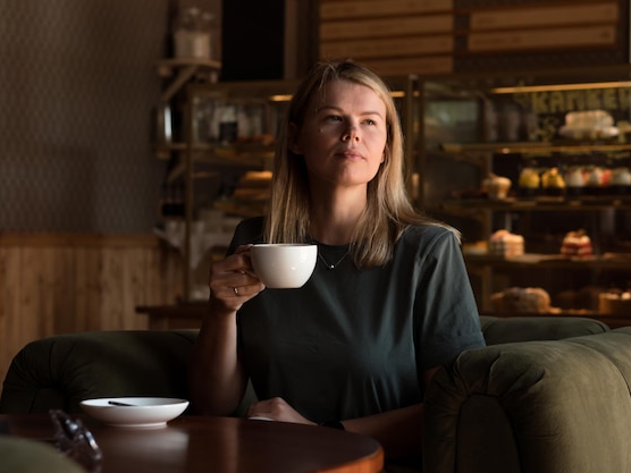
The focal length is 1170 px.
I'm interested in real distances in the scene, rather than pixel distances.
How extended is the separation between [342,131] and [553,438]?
861 millimetres

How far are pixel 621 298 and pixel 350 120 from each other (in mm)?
3111

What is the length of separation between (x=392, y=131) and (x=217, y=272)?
2.04 ft

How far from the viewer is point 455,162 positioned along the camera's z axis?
5645 millimetres

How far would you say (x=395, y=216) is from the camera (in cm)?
249

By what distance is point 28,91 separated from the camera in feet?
22.0

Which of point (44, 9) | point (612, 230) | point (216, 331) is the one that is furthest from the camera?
point (44, 9)

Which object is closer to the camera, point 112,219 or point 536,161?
point 536,161

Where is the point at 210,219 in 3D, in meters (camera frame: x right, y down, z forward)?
(-0.54, -0.09, 6.08)

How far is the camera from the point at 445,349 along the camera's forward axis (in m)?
2.31

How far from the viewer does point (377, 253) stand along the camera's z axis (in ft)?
7.86

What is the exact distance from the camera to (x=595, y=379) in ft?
6.55

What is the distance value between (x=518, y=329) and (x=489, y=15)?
16.4ft

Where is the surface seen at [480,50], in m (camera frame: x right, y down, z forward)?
(1.04, -1.17, 7.37)

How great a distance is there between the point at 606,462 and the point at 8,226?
512cm

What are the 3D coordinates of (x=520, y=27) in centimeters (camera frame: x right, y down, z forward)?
(126, -128, 720)

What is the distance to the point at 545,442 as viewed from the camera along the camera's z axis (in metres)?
1.83

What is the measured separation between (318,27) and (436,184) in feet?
8.26

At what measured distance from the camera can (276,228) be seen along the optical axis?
253 centimetres

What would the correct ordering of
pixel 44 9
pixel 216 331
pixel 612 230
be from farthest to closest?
pixel 44 9 → pixel 612 230 → pixel 216 331

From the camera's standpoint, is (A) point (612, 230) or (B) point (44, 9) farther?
(B) point (44, 9)

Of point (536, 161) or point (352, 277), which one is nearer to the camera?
point (352, 277)

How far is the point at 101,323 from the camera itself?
7196mm
